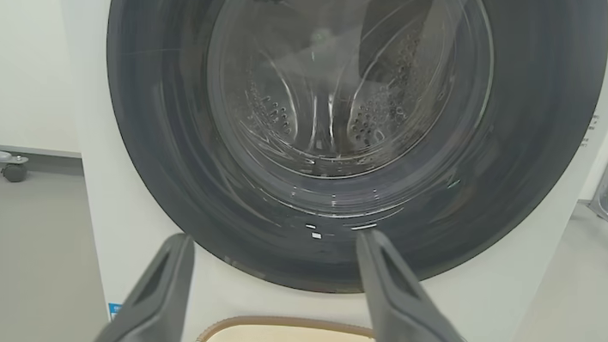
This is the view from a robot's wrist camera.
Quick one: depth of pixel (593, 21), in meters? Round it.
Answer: It's 0.39 m away.
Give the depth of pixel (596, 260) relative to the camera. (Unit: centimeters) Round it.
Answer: 108 cm from the camera.
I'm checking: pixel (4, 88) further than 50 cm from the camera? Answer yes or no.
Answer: Yes
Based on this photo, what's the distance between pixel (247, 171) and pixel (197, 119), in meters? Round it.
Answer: It comes to 0.08 m.
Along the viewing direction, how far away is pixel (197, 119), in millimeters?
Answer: I'd say 450 mm.
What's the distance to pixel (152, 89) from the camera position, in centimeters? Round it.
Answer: Depth: 42 cm.
